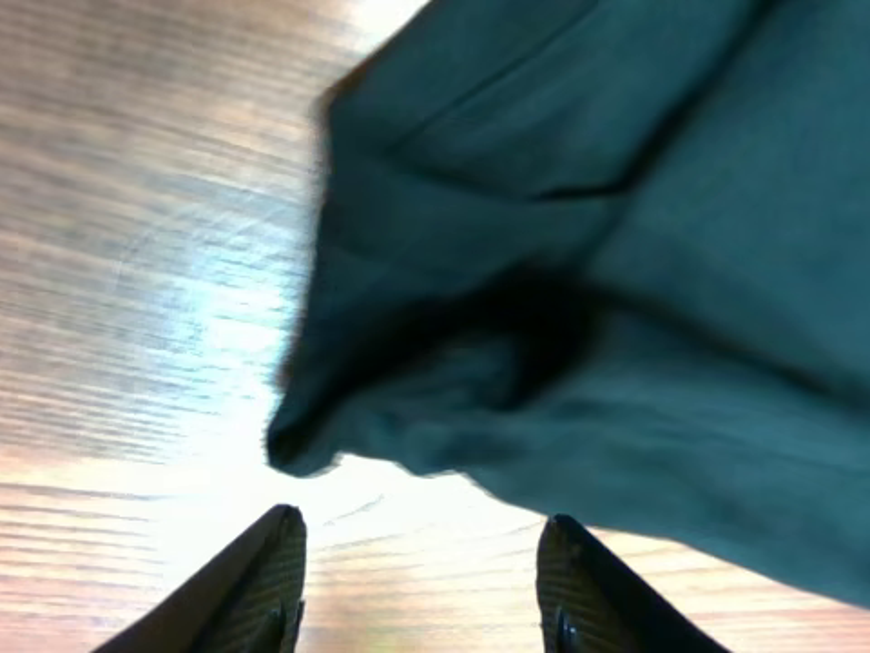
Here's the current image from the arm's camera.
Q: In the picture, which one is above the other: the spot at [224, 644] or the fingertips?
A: the fingertips
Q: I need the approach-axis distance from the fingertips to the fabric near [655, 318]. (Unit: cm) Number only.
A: 7.5
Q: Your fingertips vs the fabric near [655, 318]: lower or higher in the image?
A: lower
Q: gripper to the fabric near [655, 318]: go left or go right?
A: right
